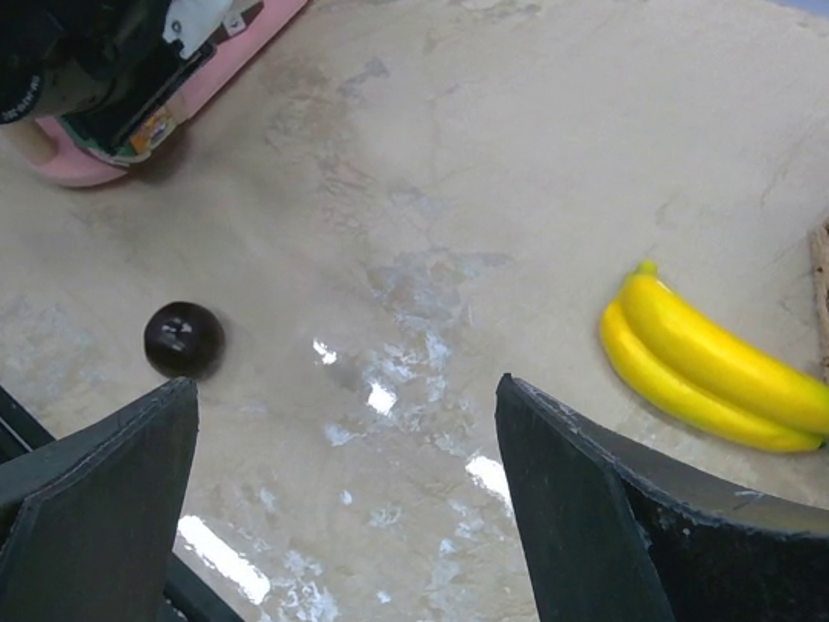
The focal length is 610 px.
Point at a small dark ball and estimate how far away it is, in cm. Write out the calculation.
Location: (186, 334)
Edge pixels: (145, 341), (224, 341)
Span in pixels = 224 - 145 = 79 px
Actual span ≈ 6.0 cm
Distance from the camera = focal length * actual span / span in pixels = 610 * 6.0 / 79 = 46.3 cm
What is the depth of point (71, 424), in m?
0.499
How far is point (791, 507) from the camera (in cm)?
7.0
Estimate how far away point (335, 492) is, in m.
0.440
